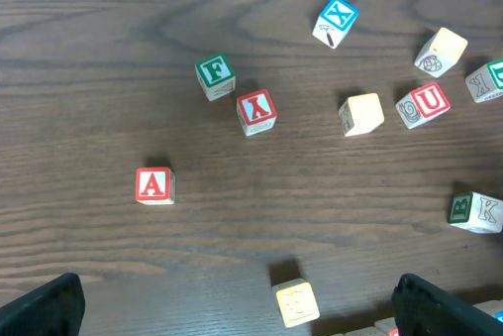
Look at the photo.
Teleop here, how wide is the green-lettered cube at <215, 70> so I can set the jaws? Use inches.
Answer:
about 1.3 inches
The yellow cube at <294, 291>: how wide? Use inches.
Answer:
about 1.2 inches
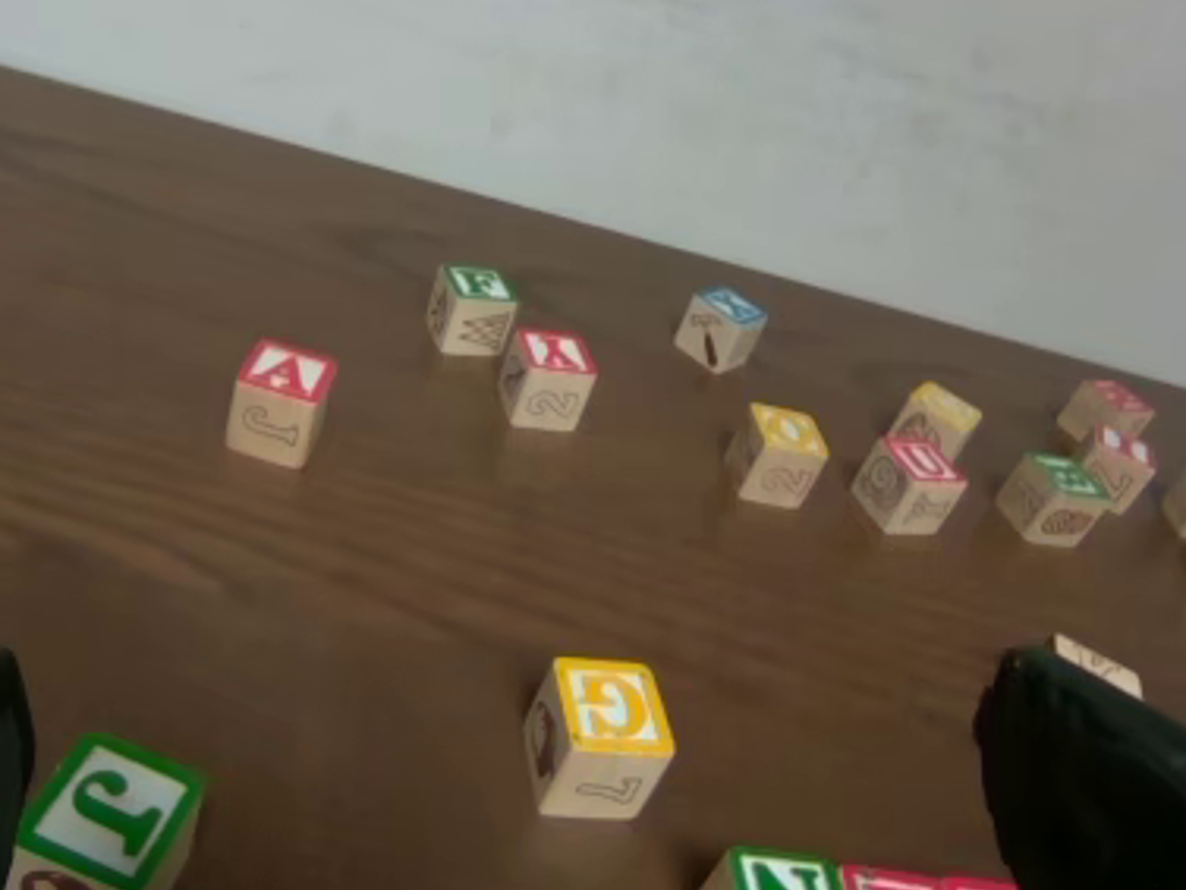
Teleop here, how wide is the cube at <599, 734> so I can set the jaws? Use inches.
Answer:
about 1.6 inches
